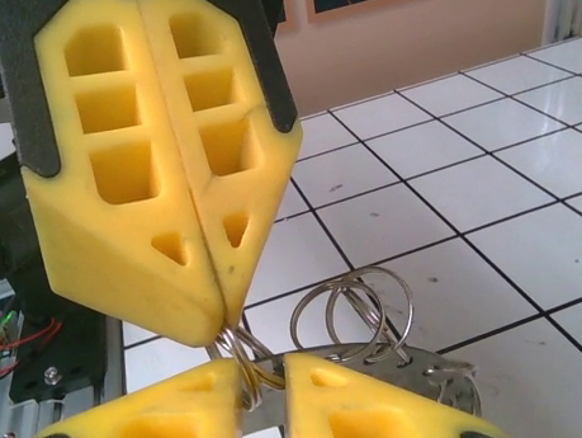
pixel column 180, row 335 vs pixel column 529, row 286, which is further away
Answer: Pixel column 529, row 286 is further away.
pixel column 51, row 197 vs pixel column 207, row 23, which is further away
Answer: Pixel column 207, row 23 is further away.
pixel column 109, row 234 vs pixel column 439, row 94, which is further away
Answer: Pixel column 439, row 94 is further away.
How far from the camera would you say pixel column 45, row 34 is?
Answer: I'd say 8.1 centimetres.
